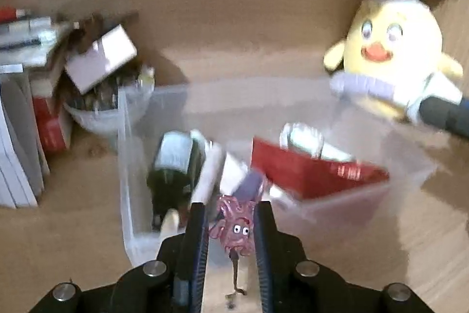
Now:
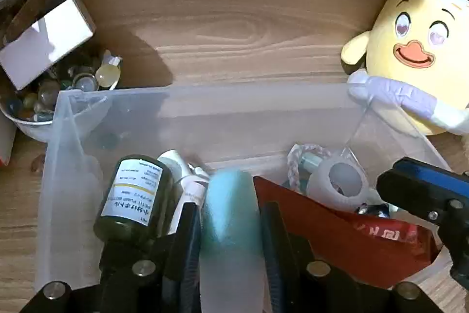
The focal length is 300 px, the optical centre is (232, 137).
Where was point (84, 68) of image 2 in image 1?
[127, 78]
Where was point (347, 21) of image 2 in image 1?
[325, 32]
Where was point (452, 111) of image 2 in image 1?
[410, 93]
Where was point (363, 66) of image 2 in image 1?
[341, 68]
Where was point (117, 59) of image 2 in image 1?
[152, 71]
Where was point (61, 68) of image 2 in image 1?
[110, 77]
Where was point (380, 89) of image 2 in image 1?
[351, 83]
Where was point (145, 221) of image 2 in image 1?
[184, 169]
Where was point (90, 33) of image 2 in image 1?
[134, 52]
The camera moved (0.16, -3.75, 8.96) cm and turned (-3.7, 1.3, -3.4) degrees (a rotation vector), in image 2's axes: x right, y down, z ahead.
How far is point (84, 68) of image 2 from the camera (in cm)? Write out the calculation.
Match in image 1: (127, 78)
Lens distortion: too large to triangulate
Estimated depth ≈ 21.6 cm
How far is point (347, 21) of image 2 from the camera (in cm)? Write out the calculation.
Match in image 1: (325, 32)
Lens distortion: too large to triangulate
Estimated depth ≈ 34.3 cm
